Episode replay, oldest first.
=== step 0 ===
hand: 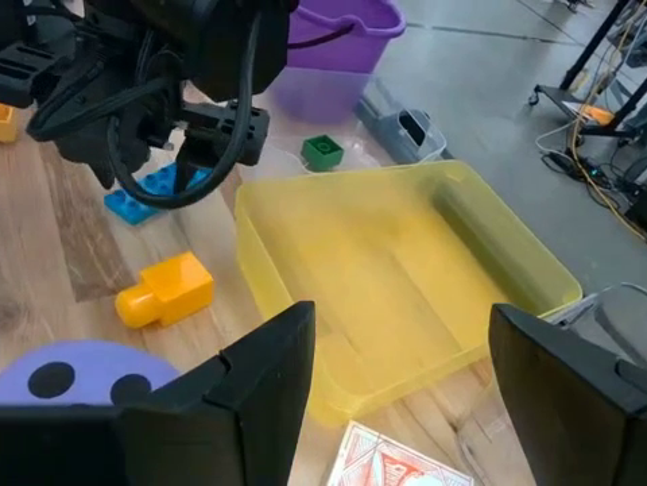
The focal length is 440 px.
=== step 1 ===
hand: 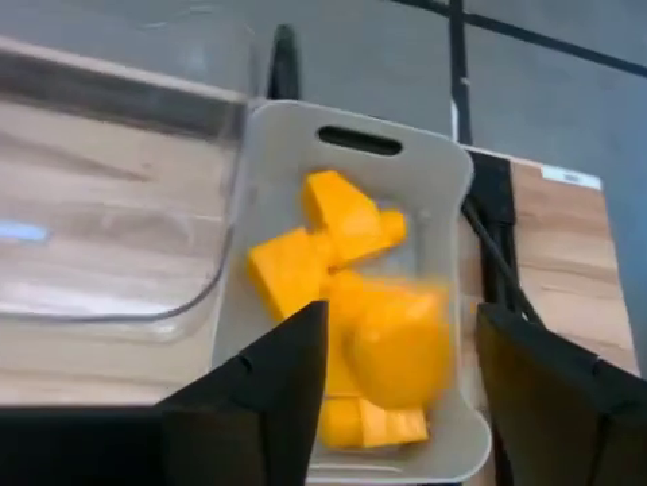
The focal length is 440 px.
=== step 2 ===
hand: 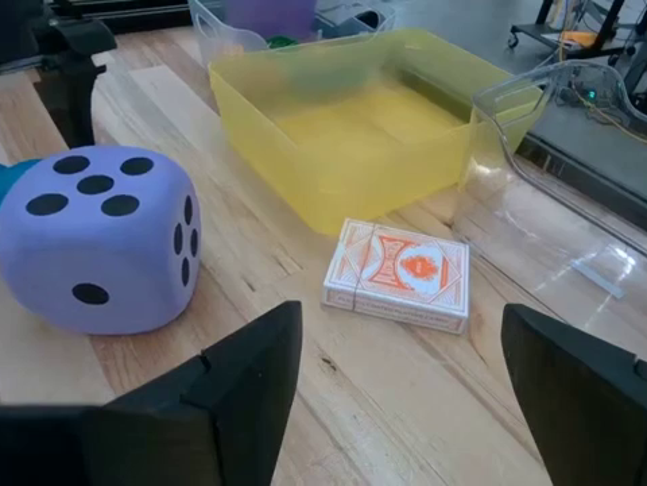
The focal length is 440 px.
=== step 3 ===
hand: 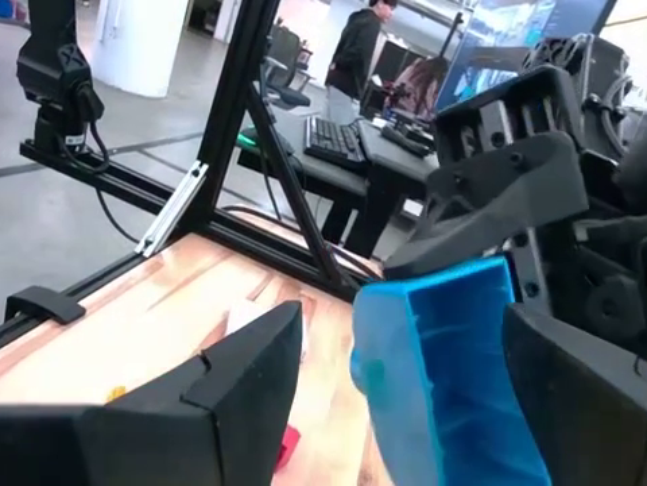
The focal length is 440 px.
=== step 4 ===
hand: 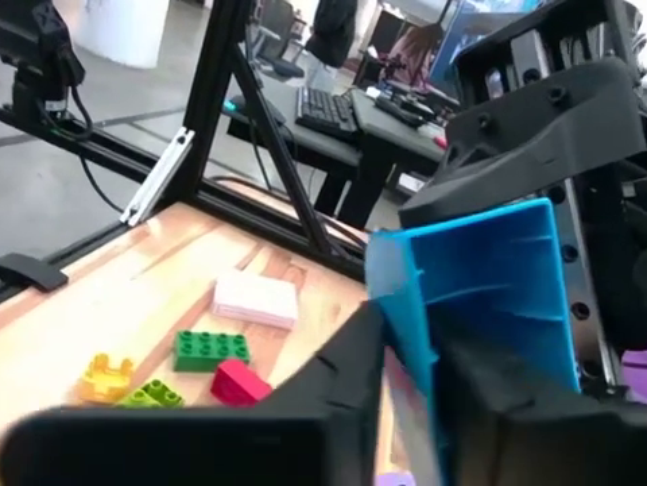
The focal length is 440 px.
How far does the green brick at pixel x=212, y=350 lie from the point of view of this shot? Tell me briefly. 40.6 cm or so.
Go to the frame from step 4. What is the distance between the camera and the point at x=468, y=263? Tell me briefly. About 10.6 cm.
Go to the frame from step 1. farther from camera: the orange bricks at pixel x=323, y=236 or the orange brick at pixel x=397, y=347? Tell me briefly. Looks like the orange bricks.
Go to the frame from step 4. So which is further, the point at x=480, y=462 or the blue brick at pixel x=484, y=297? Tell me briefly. The blue brick at pixel x=484, y=297 is the farther one.
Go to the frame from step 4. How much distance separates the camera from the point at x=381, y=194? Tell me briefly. It's 108.0 cm away.
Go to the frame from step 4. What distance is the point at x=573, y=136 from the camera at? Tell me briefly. Roughly 11.7 cm.
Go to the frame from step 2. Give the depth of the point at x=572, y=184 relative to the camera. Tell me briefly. The point at x=572, y=184 sits about 39.8 cm away.
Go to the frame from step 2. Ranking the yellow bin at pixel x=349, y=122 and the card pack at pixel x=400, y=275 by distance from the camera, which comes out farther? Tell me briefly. The yellow bin is more distant.
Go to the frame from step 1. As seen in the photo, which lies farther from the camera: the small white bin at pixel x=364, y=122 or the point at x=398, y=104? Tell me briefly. I think the point at x=398, y=104.
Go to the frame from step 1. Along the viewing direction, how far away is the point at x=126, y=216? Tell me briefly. Estimated at 29.5 cm.
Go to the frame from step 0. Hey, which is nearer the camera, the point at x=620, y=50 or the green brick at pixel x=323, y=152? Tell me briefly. The closer one is the green brick at pixel x=323, y=152.
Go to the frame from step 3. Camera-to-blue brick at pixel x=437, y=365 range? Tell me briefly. The blue brick at pixel x=437, y=365 sits about 13.3 cm away.
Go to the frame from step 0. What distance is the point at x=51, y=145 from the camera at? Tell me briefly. Close to 40.6 cm.
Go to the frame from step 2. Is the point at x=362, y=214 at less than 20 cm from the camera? no
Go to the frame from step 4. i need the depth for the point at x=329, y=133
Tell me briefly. 104.2 cm from the camera.
